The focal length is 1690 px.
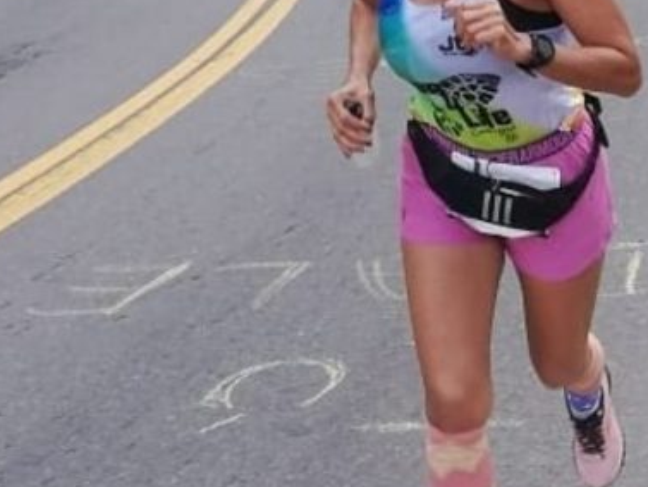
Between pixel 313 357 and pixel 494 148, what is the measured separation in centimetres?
218

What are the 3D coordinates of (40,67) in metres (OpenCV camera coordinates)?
(-1.89, -1.18, 11.45)

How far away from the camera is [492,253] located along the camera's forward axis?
3757mm

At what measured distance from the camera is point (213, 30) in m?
12.3

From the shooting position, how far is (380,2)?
379 cm

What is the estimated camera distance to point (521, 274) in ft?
12.6

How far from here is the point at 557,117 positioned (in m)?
3.72

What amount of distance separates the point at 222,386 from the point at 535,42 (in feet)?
7.81

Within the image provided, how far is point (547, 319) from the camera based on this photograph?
3888 mm

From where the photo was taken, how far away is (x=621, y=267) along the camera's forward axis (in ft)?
21.1

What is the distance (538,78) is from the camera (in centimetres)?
362

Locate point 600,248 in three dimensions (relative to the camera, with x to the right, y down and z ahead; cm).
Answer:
(63, 1, 383)

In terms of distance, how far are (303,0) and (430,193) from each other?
9718 mm

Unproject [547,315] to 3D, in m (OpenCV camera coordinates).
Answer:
(0.52, 0.17, 3.88)

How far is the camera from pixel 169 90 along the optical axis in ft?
33.5
